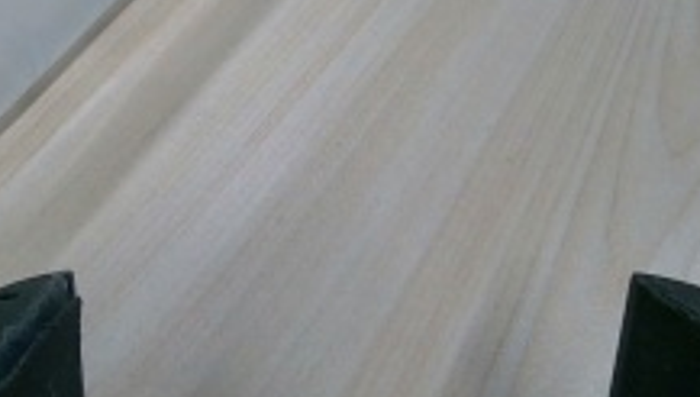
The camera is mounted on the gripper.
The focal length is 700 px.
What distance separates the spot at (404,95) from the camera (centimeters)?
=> 16.9cm, roughly.
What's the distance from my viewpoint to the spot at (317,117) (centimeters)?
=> Around 16.2cm.
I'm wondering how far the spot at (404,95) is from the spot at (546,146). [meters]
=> Close to 0.034m.
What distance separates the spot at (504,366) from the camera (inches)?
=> Maybe 5.3in.
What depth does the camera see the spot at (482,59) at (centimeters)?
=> It's roughly 17.9cm from the lens.
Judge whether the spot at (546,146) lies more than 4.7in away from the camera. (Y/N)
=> Y
